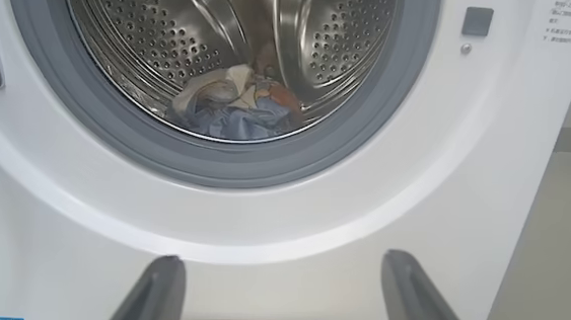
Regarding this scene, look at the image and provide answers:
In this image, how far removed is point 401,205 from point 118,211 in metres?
0.260

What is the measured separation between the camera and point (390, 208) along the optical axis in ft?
1.513

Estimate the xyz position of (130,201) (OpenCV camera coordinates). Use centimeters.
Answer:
(-14.1, 3.8, 45.7)

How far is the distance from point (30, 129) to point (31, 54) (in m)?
0.067

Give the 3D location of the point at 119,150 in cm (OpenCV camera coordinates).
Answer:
(-14.2, -0.8, 43.1)

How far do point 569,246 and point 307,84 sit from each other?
55.5 cm

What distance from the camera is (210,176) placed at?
45.3 centimetres

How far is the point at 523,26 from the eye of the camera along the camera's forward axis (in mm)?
377

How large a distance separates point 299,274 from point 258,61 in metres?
0.352

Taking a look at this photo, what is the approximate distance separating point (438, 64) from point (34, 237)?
0.385 meters

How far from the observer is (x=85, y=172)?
1.442 ft

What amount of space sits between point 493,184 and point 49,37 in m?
0.383

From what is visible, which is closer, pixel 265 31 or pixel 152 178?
pixel 152 178

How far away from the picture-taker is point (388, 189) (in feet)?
1.503

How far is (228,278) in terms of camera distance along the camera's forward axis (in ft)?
1.612

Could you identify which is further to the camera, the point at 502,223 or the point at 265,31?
the point at 265,31

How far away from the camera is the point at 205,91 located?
634mm

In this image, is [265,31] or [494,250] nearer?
[494,250]

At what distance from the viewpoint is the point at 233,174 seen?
1.489 ft

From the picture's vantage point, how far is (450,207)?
45.2 centimetres

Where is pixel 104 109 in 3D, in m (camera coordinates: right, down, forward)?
(-0.149, -0.041, 0.417)
